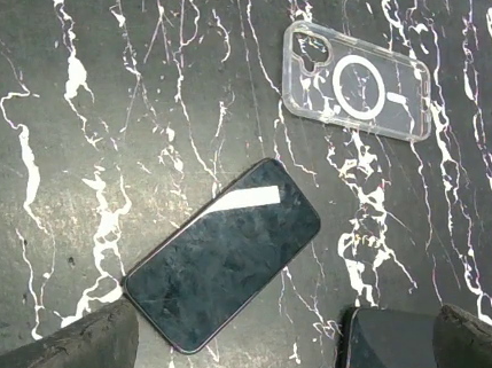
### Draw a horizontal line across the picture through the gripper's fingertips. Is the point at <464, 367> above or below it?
Below.

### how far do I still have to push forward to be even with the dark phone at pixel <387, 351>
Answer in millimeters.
About 119 millimeters.

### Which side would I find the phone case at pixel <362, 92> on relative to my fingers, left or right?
Right.

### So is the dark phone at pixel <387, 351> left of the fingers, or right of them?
Right.

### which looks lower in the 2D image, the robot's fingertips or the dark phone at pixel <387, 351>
The dark phone at pixel <387, 351>.

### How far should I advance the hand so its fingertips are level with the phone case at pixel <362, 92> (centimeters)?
About 29.9 centimeters.

